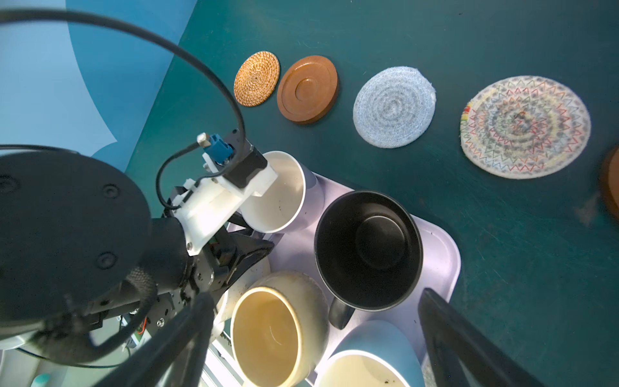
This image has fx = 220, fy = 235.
How far do the fingertips need to slide left or right to match up with the tray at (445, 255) in cm? Roughly is fine. Number only. Positive means right.
15
Where's the black mug relative to the claw, left or right?
right
which direction should the robot hand go, and how much, to face the rattan coaster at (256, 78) straight on
(in cm) Roughly is fine. Number only. Count right and up as positive.
(-10, 6)
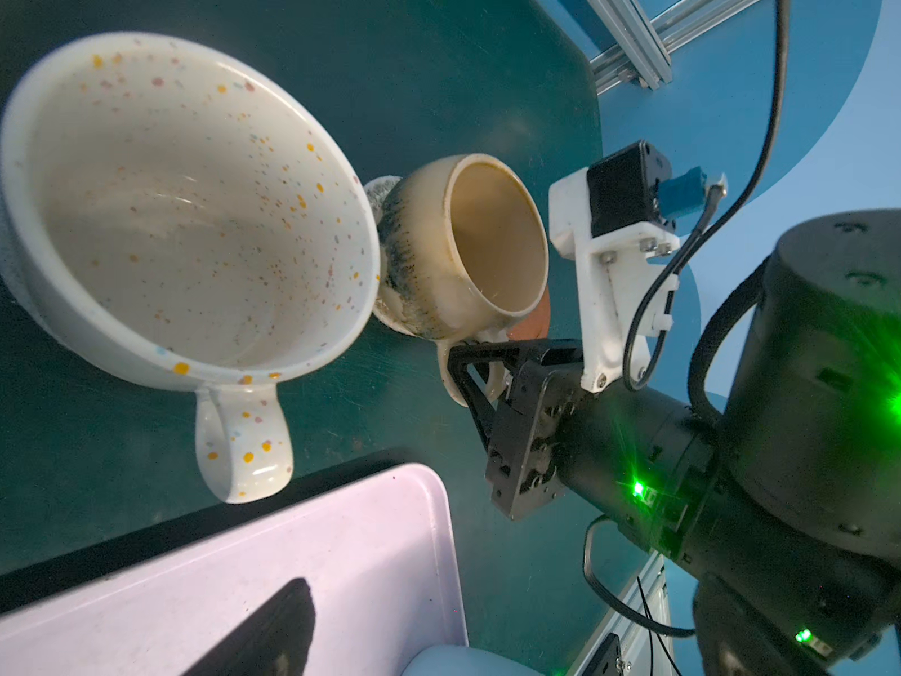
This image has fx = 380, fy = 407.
How far do the fingertips need to slide left or right to match up with the speckled mug at (186, 204) in cm? Roughly is fine. Number only. Count right as positive.
-14
